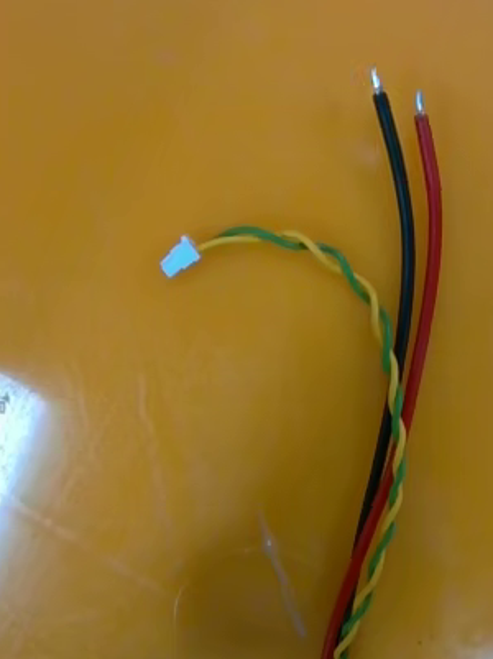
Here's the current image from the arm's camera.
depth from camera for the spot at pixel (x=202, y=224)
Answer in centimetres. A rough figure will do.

It's 10 centimetres away.

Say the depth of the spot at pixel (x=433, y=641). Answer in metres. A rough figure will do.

Around 0.11 metres.

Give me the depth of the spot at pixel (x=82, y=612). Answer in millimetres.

Around 115 millimetres.

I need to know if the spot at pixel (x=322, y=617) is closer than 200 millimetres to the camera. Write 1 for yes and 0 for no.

1

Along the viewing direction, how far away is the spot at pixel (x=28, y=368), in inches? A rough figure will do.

About 4 inches from the camera.

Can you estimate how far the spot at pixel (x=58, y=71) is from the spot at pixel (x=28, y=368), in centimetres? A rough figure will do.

The distance is about 4 centimetres.

